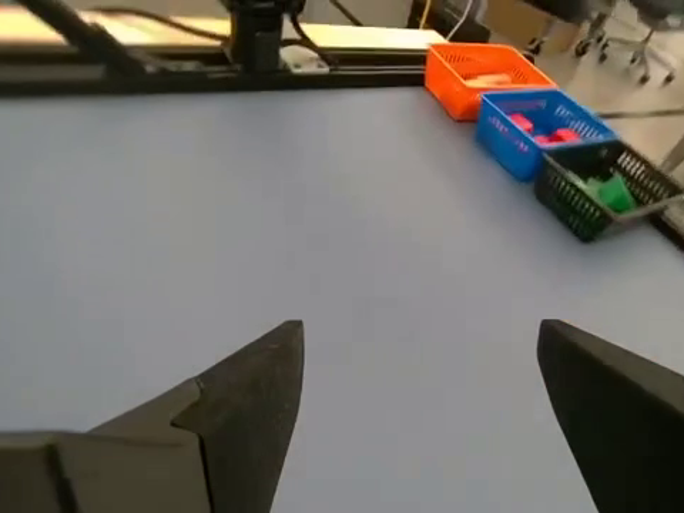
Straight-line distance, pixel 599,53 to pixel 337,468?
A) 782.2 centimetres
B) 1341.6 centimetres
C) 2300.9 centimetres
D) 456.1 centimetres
D
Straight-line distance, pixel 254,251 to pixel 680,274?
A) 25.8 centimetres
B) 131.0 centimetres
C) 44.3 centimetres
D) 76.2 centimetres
C
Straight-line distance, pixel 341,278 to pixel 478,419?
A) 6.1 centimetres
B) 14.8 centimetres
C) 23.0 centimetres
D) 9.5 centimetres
B
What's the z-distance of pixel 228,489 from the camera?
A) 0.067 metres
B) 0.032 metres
A
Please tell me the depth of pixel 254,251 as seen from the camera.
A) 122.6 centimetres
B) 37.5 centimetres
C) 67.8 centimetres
B
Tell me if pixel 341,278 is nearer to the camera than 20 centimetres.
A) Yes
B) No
B
